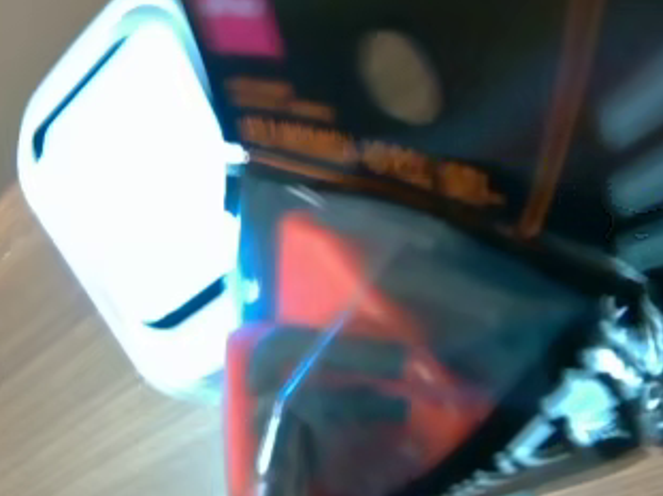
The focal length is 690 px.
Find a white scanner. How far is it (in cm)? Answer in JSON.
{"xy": [126, 205], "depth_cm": 22.9}
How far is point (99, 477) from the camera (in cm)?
35.5
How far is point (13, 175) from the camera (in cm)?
39.5
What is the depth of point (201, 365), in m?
0.234
